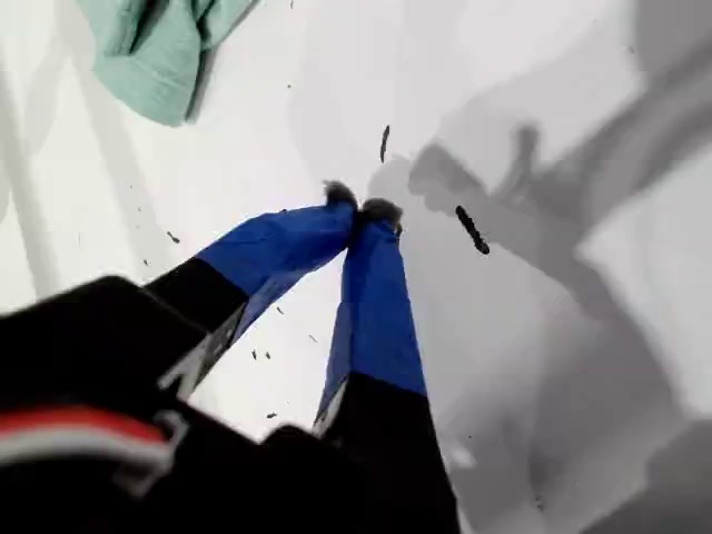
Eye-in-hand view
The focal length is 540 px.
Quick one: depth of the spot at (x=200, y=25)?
8.5 in.
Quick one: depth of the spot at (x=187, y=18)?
8.3 in.
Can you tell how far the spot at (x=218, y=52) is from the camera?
8.6 in.
